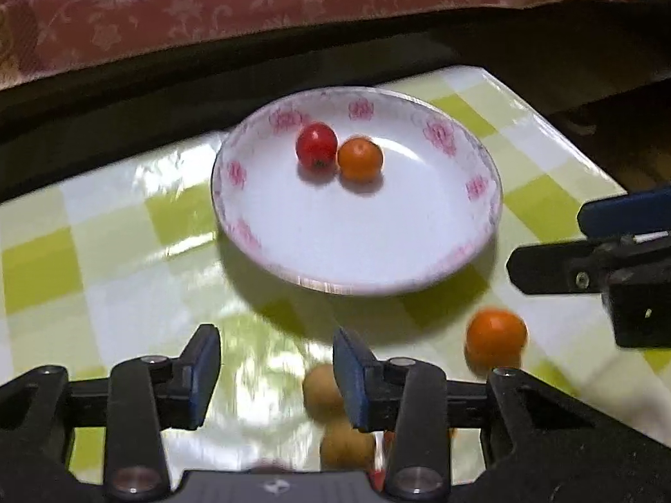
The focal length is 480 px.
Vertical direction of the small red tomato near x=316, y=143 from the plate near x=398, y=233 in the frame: up
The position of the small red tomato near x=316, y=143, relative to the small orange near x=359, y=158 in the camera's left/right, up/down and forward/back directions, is 1.1 inches left, 0.4 inches up and 0.4 inches forward.
